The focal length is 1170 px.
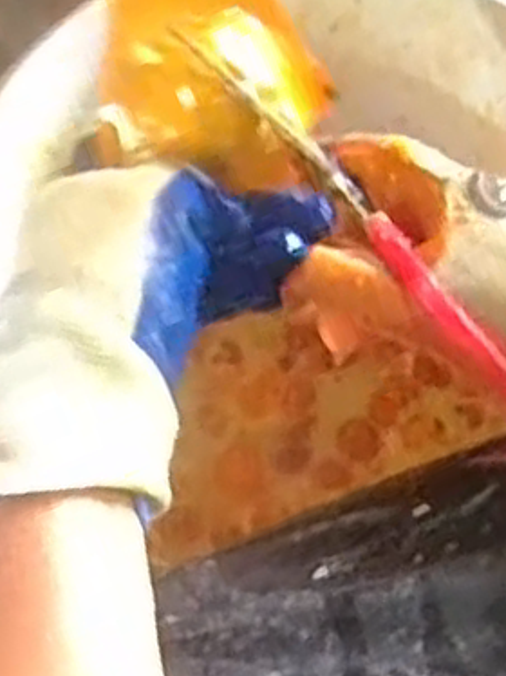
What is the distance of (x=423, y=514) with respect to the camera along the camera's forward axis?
37.3 centimetres

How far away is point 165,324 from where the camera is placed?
1.126 ft

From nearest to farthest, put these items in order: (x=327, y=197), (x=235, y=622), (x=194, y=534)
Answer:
(x=235, y=622) → (x=327, y=197) → (x=194, y=534)

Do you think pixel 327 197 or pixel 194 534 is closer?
pixel 327 197

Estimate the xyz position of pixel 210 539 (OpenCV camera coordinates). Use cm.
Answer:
(-2.4, 11.3, 66.0)

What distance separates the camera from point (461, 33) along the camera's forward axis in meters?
0.56

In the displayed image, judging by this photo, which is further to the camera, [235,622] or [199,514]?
[199,514]

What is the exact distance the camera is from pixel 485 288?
363 millimetres

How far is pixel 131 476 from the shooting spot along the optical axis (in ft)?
1.06

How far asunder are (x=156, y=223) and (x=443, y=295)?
9.2cm

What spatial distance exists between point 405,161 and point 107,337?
0.424 ft

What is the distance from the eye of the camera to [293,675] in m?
0.34

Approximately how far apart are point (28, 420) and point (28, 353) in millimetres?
21

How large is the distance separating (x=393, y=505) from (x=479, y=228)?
9.3 centimetres

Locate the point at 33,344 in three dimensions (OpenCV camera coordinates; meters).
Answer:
(-0.059, 0.002, 0.318)

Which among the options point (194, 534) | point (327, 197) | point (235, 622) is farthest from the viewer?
point (194, 534)

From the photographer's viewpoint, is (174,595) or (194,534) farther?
(194,534)

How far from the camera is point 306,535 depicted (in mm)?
368

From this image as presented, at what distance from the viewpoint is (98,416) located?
0.32 m

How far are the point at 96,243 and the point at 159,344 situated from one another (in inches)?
1.35

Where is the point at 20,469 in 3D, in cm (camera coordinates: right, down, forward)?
(-5.9, 3.3, 29.9)

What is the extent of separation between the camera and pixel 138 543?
1.078 ft
